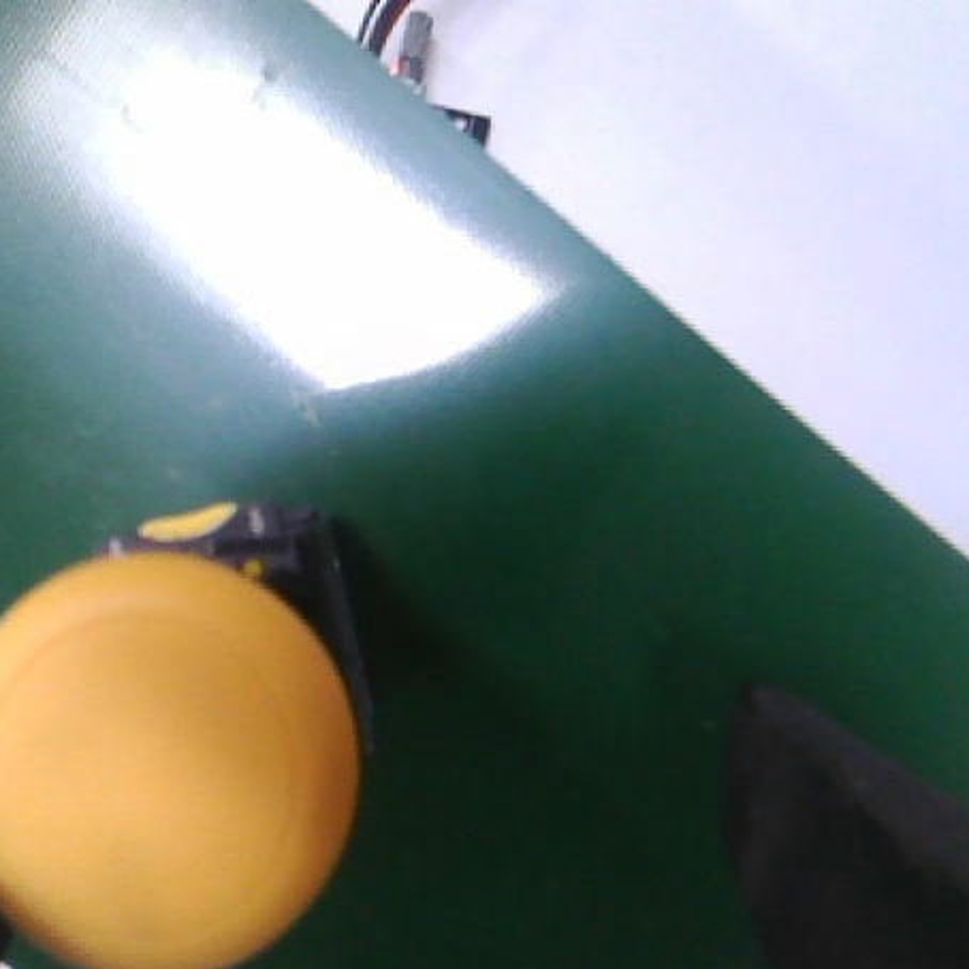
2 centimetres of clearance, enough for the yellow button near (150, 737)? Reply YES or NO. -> NO
